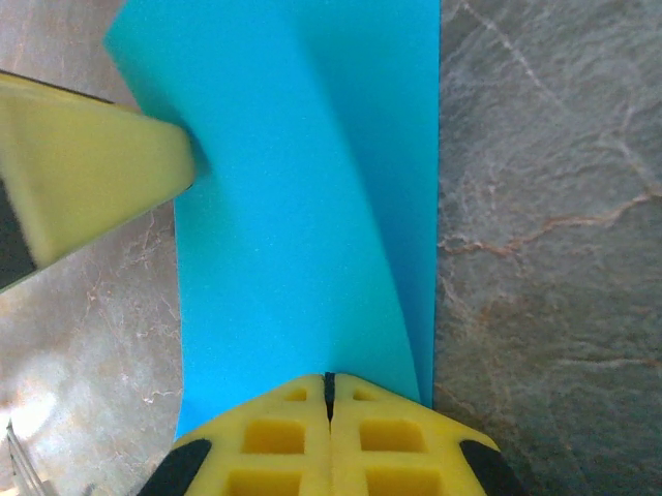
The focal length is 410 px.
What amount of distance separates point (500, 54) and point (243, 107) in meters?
0.063

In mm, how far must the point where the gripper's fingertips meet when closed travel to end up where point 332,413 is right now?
19

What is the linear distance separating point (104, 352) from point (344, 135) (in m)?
0.201

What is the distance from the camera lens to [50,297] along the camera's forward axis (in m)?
0.285

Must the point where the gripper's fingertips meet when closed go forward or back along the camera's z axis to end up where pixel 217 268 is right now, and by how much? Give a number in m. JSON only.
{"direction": "forward", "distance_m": 0.026}

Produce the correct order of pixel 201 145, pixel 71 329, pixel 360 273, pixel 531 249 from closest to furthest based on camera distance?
pixel 531 249
pixel 360 273
pixel 201 145
pixel 71 329

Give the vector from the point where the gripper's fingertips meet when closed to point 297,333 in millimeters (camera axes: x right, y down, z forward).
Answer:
(-10, -13, 6)

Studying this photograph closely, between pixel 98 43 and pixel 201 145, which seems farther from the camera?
pixel 98 43

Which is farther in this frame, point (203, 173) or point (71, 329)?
point (71, 329)

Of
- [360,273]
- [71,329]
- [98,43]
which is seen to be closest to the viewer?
[360,273]

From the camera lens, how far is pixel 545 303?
0.061m

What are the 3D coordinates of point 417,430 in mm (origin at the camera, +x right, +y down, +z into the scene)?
(14, 32, 70)

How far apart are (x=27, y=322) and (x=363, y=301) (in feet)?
1.318

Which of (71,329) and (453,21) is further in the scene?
(71,329)

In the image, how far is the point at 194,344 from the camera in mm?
137

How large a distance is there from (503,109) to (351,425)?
57mm

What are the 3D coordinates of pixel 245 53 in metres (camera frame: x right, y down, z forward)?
(-0.022, -0.046, 0.097)

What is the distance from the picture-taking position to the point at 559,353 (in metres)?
0.061

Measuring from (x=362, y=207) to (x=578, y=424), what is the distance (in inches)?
2.00

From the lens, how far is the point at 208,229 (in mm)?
120

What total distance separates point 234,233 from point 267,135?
0.097 ft

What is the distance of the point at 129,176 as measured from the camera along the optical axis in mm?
90

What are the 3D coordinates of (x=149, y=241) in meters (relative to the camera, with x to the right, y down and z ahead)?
(-0.072, -0.001, 0.156)

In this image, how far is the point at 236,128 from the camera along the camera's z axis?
104 mm

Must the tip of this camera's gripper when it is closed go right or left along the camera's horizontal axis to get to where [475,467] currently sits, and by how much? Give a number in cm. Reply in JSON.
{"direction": "right", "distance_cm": 2.0}

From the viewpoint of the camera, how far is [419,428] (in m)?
0.069

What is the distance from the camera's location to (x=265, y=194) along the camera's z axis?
100mm
